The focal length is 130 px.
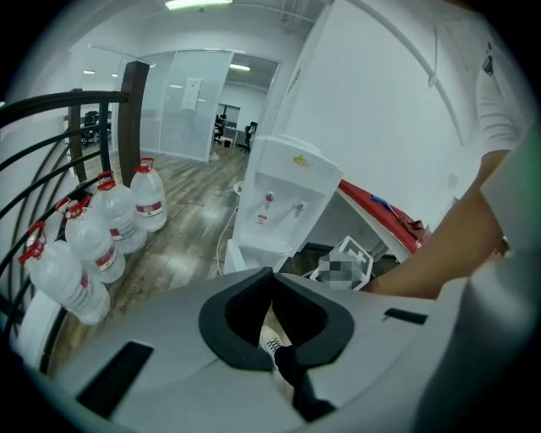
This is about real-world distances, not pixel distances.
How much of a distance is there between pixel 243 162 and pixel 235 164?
14.18 inches

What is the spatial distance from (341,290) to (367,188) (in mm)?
1086

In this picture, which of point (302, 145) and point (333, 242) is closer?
point (302, 145)

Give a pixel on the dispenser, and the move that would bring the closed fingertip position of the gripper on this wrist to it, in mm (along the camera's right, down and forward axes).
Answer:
(283, 199), offset (38, -108, 312)

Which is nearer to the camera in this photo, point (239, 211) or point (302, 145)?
point (302, 145)

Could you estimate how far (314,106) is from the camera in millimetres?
576

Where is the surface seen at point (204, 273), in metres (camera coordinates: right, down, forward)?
(-0.423, 0.375, 0.728)

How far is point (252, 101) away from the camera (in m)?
3.779

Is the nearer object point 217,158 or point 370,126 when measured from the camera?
point 370,126

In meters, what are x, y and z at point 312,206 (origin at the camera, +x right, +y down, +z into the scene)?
(0.148, -0.030, 0.434)

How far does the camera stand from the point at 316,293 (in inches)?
2.65

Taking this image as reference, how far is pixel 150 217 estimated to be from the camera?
74.5cm

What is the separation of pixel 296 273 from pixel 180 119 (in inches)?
132.72

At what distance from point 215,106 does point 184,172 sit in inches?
58.48

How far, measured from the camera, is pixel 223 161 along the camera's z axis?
2786mm

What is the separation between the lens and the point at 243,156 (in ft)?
12.589

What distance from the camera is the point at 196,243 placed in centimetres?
88.8

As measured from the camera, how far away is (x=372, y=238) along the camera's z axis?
44.13 inches
